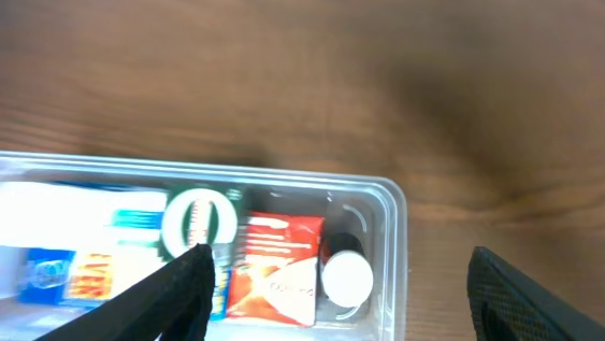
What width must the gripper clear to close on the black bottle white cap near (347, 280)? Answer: 32mm
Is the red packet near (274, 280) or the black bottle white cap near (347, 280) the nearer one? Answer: The black bottle white cap
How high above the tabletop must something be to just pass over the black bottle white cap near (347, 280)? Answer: 117mm
